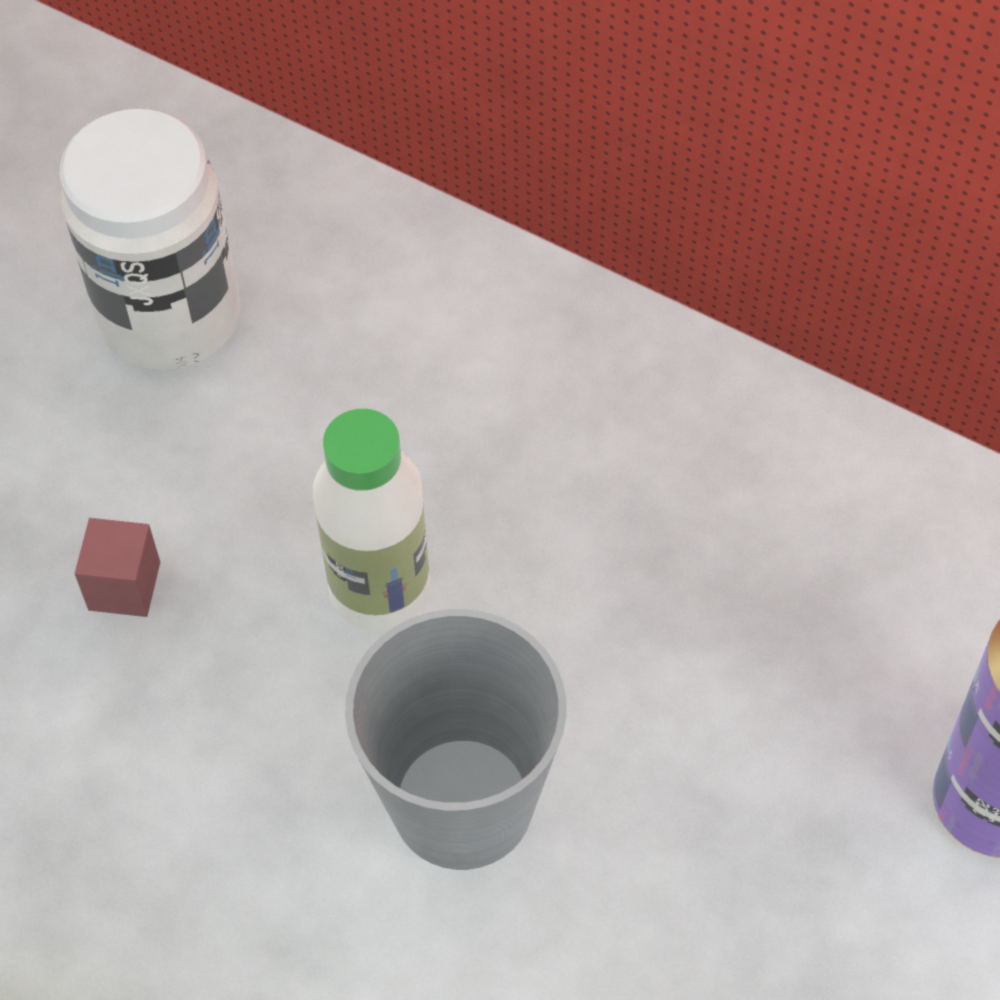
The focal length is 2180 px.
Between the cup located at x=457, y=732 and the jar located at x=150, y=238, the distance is 25 centimetres.
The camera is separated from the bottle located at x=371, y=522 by 86 centimetres.
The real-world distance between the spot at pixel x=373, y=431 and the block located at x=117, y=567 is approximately 14 centimetres.
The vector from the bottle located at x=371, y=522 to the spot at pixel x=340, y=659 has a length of 9 centimetres.
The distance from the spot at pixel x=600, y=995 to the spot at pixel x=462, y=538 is 21 centimetres.
